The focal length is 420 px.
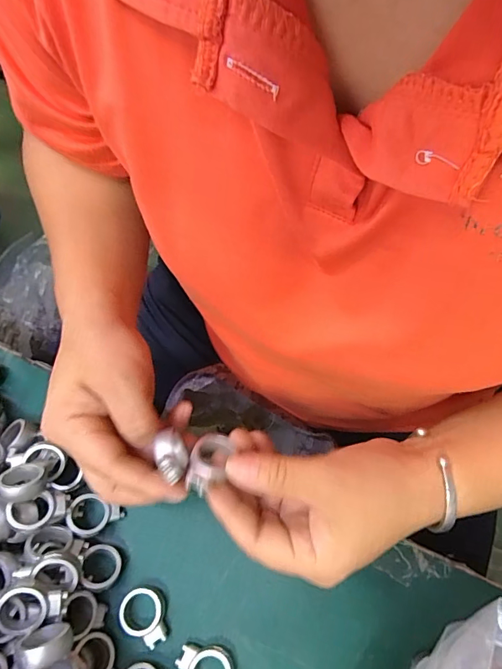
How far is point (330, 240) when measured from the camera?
19.8cm

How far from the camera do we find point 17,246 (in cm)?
108.2

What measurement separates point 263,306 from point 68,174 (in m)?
0.171

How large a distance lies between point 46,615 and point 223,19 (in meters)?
0.285

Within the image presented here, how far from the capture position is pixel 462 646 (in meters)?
0.168

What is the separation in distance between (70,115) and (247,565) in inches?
11.58

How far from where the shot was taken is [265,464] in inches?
8.49

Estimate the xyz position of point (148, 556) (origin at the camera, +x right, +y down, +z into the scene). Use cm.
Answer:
(-6.7, 14.7, 27.3)

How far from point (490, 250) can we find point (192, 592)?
0.257 metres

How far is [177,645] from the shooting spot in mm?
249

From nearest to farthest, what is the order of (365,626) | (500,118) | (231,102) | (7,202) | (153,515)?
(500,118), (231,102), (365,626), (153,515), (7,202)

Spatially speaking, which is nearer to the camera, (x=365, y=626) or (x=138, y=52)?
(x=138, y=52)

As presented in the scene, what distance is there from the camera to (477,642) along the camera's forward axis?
0.559 ft

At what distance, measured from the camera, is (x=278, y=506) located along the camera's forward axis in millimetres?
242

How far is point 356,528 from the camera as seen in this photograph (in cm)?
19.7

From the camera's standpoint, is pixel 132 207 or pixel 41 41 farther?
pixel 132 207

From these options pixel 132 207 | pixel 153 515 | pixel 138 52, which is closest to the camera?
pixel 138 52

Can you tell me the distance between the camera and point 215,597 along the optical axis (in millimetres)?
258

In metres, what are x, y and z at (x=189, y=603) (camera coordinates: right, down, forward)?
(-0.039, 0.171, 0.259)

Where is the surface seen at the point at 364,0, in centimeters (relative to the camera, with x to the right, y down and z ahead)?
(3.5, -10.2, 13.3)

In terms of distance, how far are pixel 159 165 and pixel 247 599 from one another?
25.7 centimetres

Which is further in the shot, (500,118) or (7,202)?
(7,202)

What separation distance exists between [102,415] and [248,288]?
0.110m
